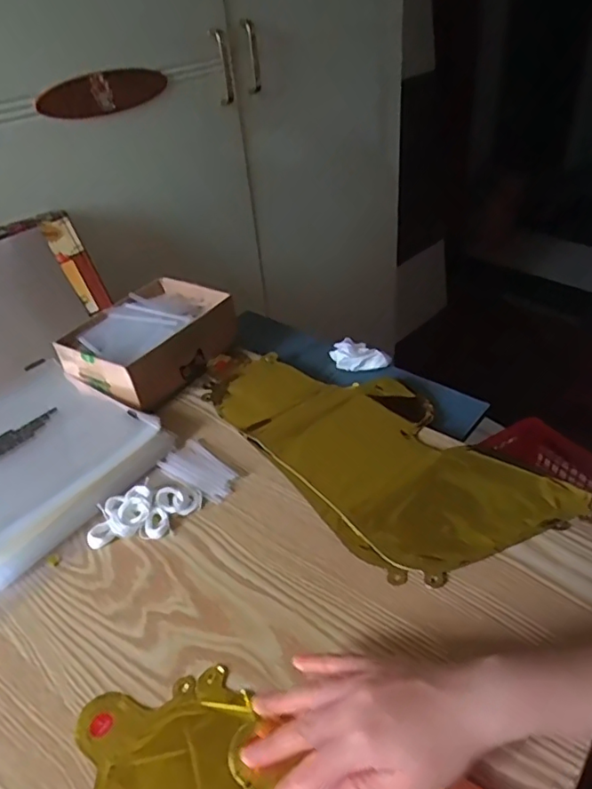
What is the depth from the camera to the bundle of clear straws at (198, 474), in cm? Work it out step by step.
Edges: (170, 452), (225, 497)
Real size across the line of sight ≈ 7.2 cm
Apparent size = √((225 - 170)² + (497 - 452)²) = 71 px
Focal length ≈ 560 px
Distance from the camera = focal length · real size / apparent size = 560 · 7.2 / 71 = 56.8 cm
